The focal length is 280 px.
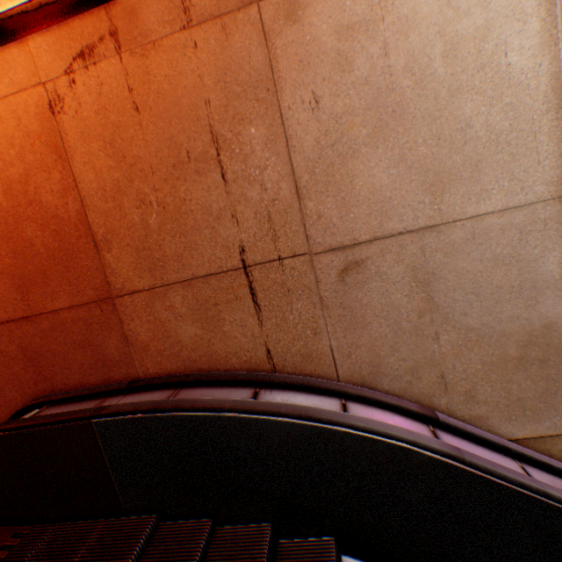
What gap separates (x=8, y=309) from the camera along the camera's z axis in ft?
7.25

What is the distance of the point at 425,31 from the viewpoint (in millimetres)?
1553

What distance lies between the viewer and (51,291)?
213 centimetres

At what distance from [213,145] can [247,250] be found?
701 mm

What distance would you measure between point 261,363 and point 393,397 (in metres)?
0.91

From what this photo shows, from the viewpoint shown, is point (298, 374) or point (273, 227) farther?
point (298, 374)

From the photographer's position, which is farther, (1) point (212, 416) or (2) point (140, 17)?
(2) point (140, 17)

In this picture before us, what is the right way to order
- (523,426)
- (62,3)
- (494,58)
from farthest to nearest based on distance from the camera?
(523,426) → (62,3) → (494,58)

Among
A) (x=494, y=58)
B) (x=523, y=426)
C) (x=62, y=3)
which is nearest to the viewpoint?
(x=494, y=58)

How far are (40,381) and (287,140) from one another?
2.68 m

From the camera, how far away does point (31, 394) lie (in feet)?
7.64

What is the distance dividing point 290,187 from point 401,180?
0.68m

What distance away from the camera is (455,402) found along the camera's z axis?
1.90 m

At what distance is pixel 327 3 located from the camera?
159cm

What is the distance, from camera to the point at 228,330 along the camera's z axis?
201 cm

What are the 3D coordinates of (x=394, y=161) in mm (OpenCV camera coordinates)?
(682, -719, 1686)

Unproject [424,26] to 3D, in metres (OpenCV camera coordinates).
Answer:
(0.79, -1.40, 1.55)

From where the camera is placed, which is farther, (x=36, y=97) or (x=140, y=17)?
(x=36, y=97)

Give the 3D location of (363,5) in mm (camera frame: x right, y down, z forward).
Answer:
(458, -1536, 1567)

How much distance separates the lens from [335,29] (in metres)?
1.60

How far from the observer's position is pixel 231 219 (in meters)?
1.87

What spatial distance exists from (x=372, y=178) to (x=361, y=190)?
3.6 inches

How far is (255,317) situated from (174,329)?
62cm
